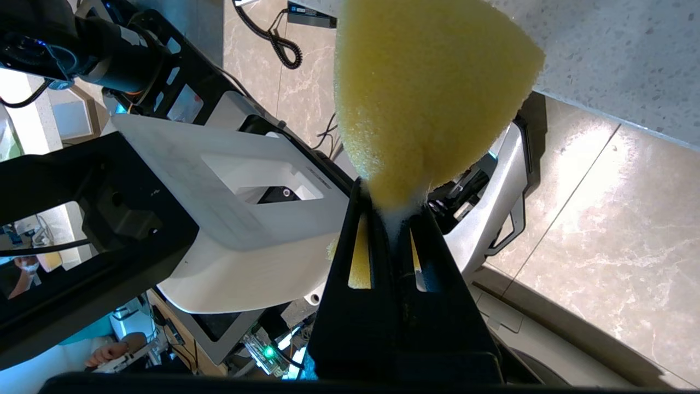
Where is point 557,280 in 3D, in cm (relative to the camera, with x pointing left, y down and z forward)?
(-66.5, 27.1, 112.6)

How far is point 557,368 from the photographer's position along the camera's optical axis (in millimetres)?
1050

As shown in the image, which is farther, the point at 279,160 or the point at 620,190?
the point at 620,190

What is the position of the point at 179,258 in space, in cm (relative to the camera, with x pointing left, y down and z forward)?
(10.0, 3.6, 20.6)

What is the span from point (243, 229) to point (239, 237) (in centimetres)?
1.0

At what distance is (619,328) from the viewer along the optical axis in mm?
1066

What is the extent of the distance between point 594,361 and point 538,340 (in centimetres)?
18.7

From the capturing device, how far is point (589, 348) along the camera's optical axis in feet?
3.735

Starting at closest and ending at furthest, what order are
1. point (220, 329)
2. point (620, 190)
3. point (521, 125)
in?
point (220, 329) < point (521, 125) < point (620, 190)

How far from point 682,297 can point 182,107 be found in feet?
4.234

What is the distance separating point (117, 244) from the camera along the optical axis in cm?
20.8

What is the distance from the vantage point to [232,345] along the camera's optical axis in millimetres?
455

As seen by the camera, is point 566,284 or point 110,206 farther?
point 566,284

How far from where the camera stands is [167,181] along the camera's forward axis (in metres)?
0.217

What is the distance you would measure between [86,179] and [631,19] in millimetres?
345

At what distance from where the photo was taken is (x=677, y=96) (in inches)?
8.24

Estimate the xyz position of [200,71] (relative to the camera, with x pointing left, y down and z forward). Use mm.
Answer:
(208, -173, 491)

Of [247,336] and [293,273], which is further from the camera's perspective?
[247,336]

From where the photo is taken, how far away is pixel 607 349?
1109mm

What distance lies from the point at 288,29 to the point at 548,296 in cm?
137.6

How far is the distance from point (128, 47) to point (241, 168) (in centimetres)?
28.3

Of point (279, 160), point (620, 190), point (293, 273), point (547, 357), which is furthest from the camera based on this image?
point (547, 357)

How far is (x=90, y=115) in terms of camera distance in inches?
109.12
